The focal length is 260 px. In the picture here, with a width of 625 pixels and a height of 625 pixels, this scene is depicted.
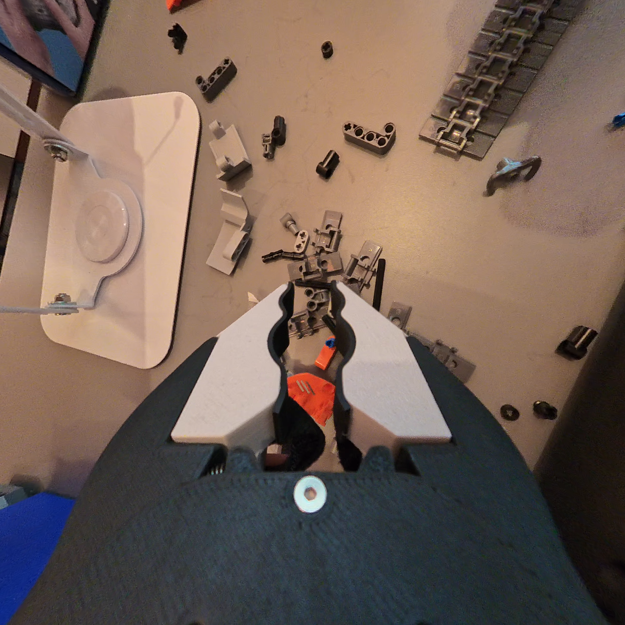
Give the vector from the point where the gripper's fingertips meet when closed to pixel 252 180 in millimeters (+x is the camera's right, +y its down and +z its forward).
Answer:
(-44, -81, 41)

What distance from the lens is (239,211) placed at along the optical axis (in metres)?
0.184

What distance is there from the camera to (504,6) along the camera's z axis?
142 millimetres

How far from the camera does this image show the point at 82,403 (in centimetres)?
24.9

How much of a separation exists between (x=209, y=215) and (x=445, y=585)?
22.6 centimetres

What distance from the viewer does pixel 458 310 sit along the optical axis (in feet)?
0.493

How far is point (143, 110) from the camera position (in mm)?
221

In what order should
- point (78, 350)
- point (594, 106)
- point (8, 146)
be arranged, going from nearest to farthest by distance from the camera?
1. point (594, 106)
2. point (78, 350)
3. point (8, 146)

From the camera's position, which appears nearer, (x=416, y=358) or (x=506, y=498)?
(x=506, y=498)

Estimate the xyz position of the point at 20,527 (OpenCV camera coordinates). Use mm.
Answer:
(-235, 173, 211)

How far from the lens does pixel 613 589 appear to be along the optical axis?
0.112 m

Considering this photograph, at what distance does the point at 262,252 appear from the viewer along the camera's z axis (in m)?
0.190

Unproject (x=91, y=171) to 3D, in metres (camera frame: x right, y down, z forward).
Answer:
(-0.198, -0.126, 0.235)

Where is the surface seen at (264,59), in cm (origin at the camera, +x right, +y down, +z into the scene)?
(-3.4, -18.3, 18.9)

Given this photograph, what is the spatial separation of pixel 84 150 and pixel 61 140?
0.026 metres

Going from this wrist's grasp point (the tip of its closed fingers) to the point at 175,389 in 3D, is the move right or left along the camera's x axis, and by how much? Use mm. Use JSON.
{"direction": "left", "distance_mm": 39}

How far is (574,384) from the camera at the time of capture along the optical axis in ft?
0.439

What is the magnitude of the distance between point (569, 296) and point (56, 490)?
44.7cm

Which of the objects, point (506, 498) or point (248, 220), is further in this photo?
point (248, 220)

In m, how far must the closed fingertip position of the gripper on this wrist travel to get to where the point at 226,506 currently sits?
0.117

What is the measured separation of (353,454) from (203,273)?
0.555 ft

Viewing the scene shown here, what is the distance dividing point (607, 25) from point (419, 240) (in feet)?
0.429

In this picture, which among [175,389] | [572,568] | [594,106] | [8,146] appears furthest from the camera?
[8,146]

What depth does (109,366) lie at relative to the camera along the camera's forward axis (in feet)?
0.781

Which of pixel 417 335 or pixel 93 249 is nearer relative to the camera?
pixel 417 335

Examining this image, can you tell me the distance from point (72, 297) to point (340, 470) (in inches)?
10.85

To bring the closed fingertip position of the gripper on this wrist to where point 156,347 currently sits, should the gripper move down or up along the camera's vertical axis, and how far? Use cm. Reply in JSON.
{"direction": "down", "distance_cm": 4.4}
